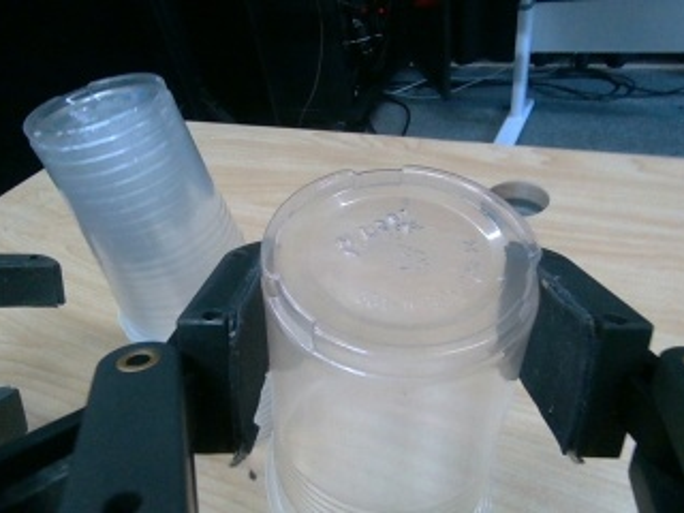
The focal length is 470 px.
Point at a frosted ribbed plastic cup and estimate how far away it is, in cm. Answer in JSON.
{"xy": [112, 144], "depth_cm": 15.4}
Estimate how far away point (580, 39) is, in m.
1.443
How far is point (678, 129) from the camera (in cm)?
148.5
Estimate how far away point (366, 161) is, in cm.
46.2
